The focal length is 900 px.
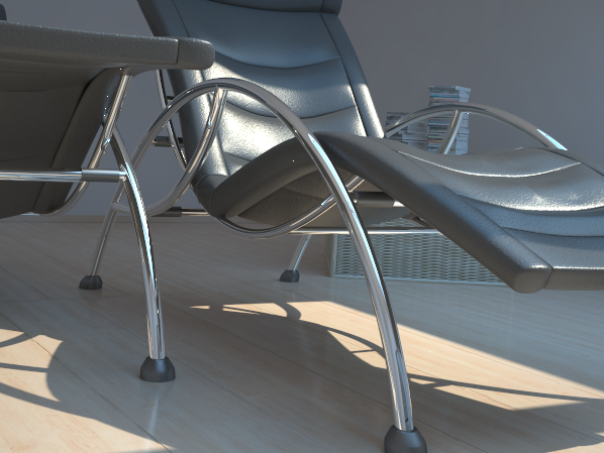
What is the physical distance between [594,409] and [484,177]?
543 mm

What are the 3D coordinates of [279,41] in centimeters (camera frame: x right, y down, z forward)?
(-7, -60, 287)

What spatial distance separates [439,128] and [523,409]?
2.01m

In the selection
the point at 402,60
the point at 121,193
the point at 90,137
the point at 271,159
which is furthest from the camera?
the point at 402,60

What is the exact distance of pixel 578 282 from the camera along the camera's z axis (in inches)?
59.1

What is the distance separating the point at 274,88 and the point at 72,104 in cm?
78

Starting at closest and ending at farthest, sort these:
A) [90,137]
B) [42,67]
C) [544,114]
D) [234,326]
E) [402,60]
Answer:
[42,67] < [90,137] < [234,326] < [544,114] < [402,60]

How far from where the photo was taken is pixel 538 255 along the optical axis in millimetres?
1481

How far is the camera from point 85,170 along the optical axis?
2061mm

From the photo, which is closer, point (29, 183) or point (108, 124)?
point (108, 124)

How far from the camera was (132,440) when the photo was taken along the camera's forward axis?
1.55m

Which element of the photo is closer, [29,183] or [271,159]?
[271,159]

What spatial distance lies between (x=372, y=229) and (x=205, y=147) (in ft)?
1.53

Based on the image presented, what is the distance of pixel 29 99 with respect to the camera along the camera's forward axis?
2014mm

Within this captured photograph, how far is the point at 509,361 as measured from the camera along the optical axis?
2.28 m

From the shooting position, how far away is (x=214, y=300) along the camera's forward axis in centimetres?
292

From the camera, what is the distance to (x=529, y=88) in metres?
4.30

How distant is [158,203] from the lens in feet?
8.16

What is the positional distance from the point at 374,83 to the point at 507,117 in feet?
10.1

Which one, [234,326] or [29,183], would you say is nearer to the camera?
[29,183]

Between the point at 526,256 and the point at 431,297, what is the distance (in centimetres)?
178

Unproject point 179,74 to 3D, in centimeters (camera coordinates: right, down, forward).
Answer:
(-35, -43, 254)

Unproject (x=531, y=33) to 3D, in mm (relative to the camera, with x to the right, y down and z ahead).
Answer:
(1121, -940, 4284)
